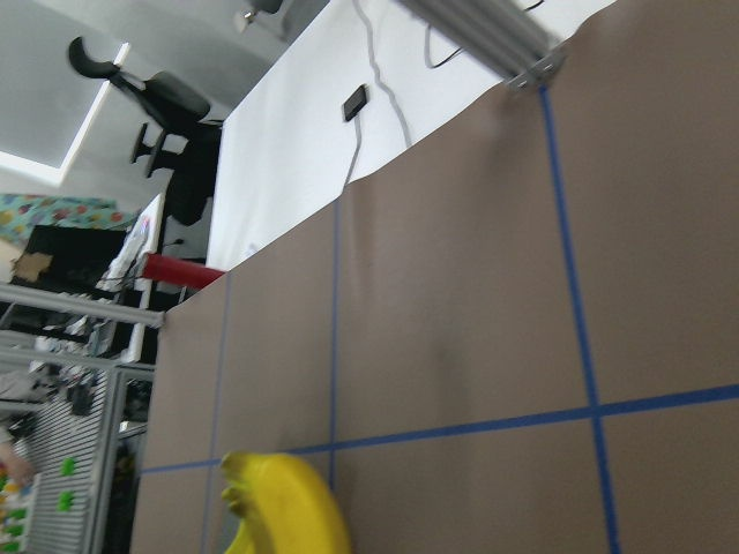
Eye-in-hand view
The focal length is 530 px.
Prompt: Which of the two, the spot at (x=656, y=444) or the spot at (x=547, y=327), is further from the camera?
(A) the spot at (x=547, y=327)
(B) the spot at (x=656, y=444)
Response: (A) the spot at (x=547, y=327)

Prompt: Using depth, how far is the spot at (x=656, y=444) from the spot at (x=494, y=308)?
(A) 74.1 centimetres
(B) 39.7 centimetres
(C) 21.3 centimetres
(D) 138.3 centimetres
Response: (C) 21.3 centimetres

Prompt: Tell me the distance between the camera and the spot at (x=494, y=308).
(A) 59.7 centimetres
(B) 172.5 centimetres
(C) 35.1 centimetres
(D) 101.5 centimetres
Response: (A) 59.7 centimetres

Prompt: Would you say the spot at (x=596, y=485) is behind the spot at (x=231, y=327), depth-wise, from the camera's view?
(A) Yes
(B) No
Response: (B) No

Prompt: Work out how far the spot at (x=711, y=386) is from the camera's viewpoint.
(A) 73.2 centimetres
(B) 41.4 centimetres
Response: (B) 41.4 centimetres

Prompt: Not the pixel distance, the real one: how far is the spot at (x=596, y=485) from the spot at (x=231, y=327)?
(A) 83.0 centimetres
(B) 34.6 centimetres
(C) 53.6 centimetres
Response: (A) 83.0 centimetres

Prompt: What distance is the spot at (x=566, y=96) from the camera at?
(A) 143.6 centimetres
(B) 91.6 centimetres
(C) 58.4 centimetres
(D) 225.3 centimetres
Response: (C) 58.4 centimetres

